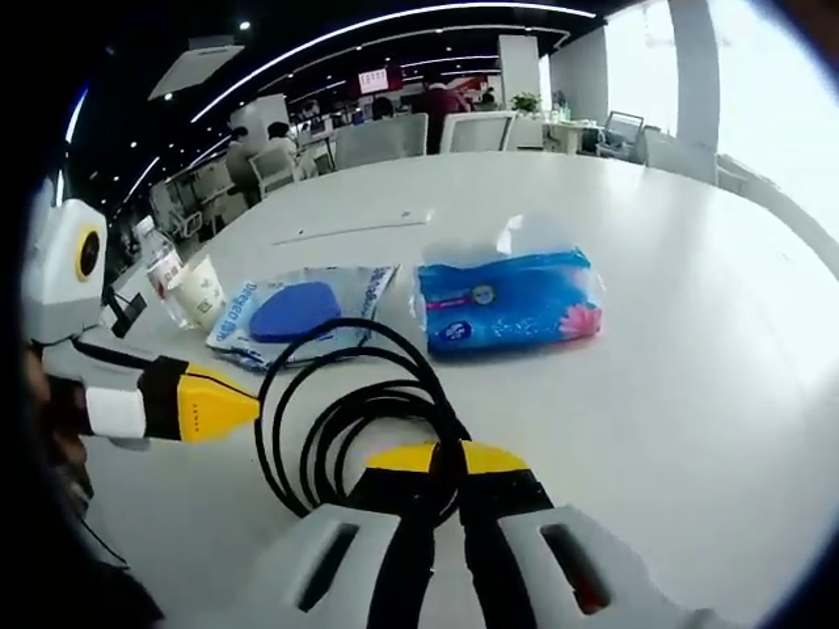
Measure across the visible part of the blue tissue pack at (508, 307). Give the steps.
Real size ≈ 6.8 cm
Edges: (503, 257), (514, 349)
Size in pixels = √((514 − 503)² + (349 − 257)²) = 93 px
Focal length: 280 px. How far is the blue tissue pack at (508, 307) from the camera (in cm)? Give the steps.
Distance from the camera = focal length × real size ÷ size in pixels = 280 × 6.8 ÷ 93 = 20.5 cm
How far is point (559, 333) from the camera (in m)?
0.19
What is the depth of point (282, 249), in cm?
39.5
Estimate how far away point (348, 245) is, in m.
0.36
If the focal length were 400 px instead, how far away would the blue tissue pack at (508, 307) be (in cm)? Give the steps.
Distance from the camera = focal length × real size ÷ size in pixels = 400 × 6.8 ÷ 93 = 29.2 cm
